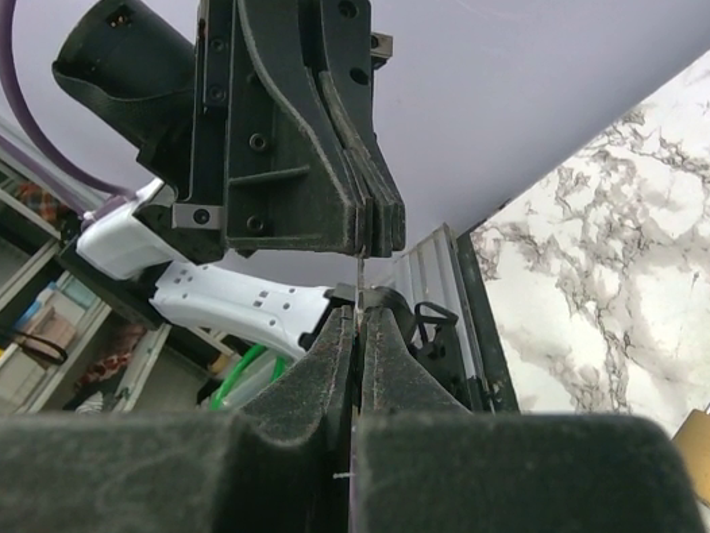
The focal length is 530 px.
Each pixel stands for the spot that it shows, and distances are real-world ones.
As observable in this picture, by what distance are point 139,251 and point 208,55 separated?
30.1 cm

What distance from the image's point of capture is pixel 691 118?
48.2 cm

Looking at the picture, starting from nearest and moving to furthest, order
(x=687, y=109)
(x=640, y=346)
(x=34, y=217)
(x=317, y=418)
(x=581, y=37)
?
1. (x=317, y=418)
2. (x=640, y=346)
3. (x=687, y=109)
4. (x=581, y=37)
5. (x=34, y=217)

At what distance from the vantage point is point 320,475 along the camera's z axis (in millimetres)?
75

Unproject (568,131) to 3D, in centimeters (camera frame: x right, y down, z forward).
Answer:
(26.7, -16.8, 63.8)

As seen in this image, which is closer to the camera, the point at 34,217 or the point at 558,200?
the point at 558,200

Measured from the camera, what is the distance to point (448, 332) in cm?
54.8

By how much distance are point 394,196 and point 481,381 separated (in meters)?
0.385

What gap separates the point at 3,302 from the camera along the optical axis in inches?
85.23

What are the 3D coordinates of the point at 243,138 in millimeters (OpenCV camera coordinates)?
(-40, -46, 192)

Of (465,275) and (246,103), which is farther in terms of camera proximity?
(465,275)

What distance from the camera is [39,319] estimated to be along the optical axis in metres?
2.187

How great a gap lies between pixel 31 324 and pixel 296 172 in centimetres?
236.1

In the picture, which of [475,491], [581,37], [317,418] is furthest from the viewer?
[581,37]

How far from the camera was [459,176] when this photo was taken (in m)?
0.680

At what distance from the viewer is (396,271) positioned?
0.747m

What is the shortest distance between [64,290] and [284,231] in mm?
2495

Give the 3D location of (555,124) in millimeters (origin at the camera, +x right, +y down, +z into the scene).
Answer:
(248, -175, 635)

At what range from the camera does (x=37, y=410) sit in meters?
2.014

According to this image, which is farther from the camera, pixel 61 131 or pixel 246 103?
pixel 61 131

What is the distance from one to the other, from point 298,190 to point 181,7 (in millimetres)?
525

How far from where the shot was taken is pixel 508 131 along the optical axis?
643 mm

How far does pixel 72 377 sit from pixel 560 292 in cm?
260.7
